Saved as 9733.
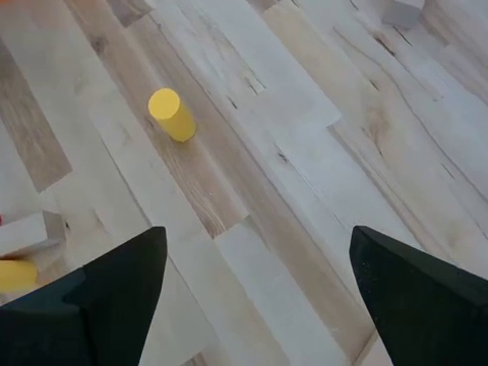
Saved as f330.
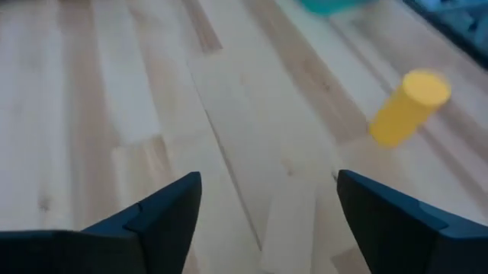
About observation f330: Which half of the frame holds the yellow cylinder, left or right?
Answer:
right
